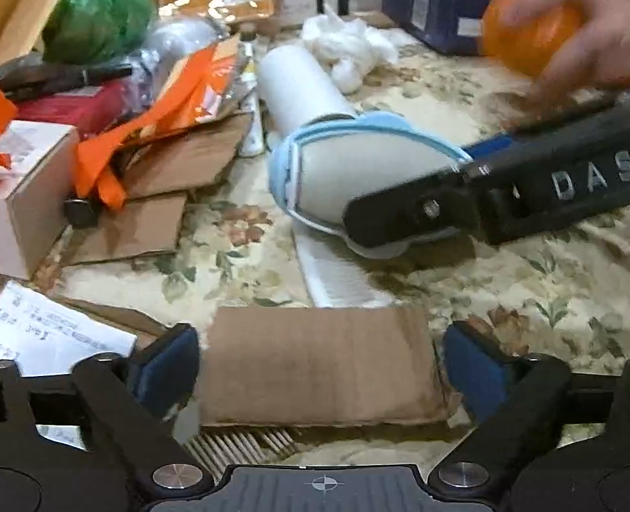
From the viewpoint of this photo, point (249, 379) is 142 mm away.
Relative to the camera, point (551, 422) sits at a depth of 77 mm.
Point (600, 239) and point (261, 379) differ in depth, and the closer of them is point (261, 379).
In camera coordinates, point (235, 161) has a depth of 253 mm.
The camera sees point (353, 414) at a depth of 134 mm.
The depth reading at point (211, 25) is 350 mm.
